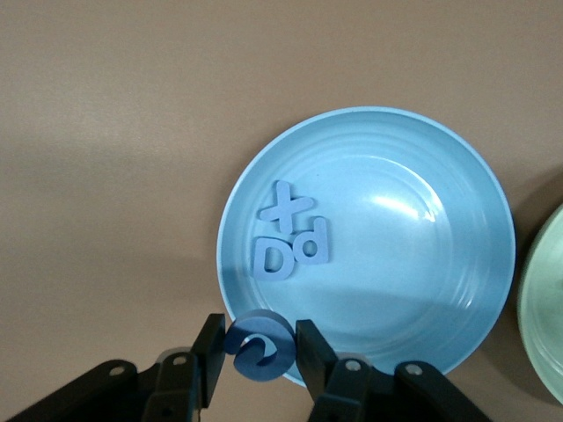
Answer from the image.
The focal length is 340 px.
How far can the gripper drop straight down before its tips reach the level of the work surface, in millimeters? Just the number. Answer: 91
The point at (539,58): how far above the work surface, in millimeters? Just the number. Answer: 0
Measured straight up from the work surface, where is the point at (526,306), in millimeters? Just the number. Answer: 22
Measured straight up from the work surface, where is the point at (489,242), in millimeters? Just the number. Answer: 19
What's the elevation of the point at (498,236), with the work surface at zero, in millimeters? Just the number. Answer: 23
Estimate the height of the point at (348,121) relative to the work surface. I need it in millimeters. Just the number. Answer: 19
